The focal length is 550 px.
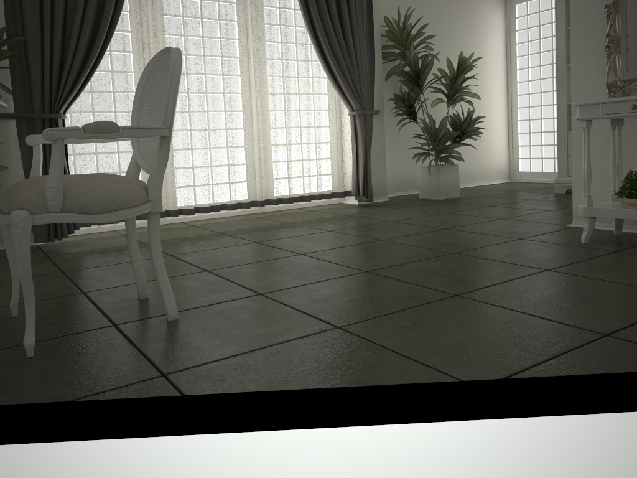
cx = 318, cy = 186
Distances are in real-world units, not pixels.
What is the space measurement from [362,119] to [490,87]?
2755 millimetres

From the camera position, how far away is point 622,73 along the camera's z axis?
332 cm

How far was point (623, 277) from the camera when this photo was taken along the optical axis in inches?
93.4

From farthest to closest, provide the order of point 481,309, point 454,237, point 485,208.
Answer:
point 485,208
point 454,237
point 481,309

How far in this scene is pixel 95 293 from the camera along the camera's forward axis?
255cm

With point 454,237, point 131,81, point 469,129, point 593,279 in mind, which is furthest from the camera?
point 469,129

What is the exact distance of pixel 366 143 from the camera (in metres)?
5.34

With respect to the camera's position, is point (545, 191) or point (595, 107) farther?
point (545, 191)

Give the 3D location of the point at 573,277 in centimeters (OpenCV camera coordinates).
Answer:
(112, 40, 240)

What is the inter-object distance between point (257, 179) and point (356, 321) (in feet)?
10.4

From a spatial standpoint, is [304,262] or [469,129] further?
[469,129]

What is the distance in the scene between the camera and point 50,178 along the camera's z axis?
1782mm

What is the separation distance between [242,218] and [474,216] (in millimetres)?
2038

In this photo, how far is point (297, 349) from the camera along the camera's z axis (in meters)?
1.72

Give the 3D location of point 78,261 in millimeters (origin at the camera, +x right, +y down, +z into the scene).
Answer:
(-1469, 453, 3364)

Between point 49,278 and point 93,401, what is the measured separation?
4.85ft

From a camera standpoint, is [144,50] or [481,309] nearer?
[481,309]

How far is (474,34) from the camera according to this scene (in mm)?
7070

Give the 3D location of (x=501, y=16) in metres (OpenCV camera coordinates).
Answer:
(2.45, -2.28, 7.34)

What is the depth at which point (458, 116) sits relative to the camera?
5.83 meters

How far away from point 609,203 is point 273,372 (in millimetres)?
2511

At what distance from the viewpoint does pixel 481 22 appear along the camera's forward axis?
7126 mm

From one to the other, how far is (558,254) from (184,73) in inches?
126
